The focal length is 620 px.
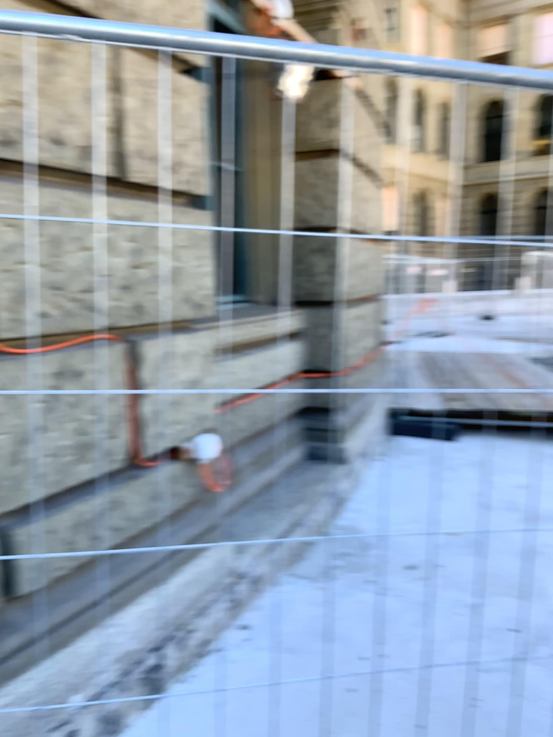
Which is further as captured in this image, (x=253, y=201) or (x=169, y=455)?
(x=253, y=201)

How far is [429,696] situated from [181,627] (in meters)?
1.02

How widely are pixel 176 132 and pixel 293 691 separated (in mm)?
2297

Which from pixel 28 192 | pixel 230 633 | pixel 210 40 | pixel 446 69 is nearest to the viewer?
pixel 210 40

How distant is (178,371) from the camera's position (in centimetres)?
257

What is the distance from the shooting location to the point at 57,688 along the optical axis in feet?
6.48

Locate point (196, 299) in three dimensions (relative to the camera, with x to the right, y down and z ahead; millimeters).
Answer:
(-346, -283, 2627)

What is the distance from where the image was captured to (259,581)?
3125 mm

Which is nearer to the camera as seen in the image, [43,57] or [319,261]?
[43,57]

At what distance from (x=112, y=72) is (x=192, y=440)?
1.45m

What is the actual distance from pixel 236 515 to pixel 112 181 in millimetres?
1837

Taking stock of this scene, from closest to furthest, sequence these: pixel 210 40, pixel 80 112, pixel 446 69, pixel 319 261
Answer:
pixel 210 40, pixel 446 69, pixel 80 112, pixel 319 261

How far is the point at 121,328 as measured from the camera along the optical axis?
222 cm

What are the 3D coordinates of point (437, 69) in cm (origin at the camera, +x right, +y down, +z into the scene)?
(31, -58, 121)

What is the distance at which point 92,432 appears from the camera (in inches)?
83.0

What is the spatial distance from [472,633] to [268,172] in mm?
3063

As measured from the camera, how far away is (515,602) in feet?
10.3

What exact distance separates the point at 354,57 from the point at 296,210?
329 centimetres

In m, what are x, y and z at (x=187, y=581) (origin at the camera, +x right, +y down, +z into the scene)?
(-0.38, 0.90, 2.59)

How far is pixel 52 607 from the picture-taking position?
6.64 ft

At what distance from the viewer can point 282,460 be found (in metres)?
4.12

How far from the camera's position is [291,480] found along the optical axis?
4.00 m

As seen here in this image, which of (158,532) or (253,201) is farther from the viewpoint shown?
(253,201)
